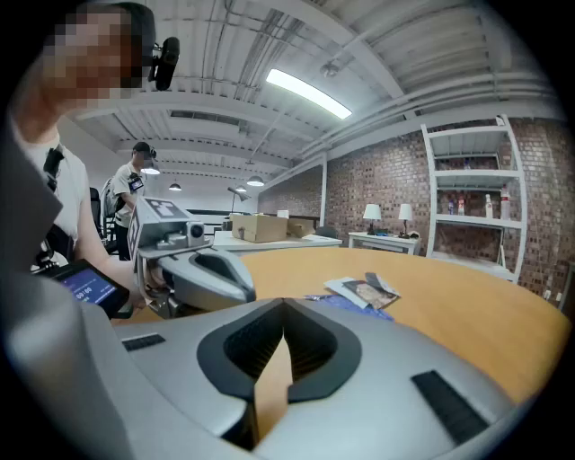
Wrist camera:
- Check whether the point at x=238, y=224 lies at a greater depth than the point at x=236, y=125. Reply YES or NO.
- NO
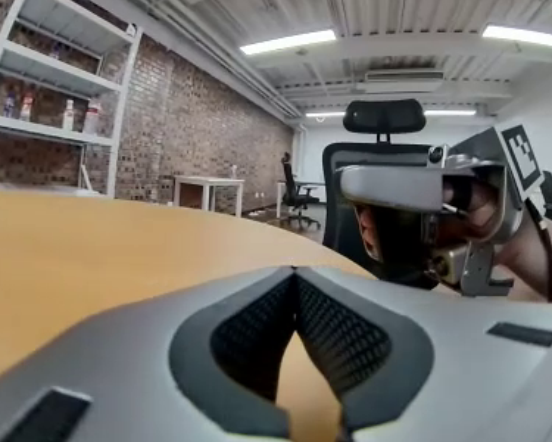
- Check whether the point at x=277, y=95 lies at a greater depth than the point at x=197, y=174. Reply YES or NO.
- YES
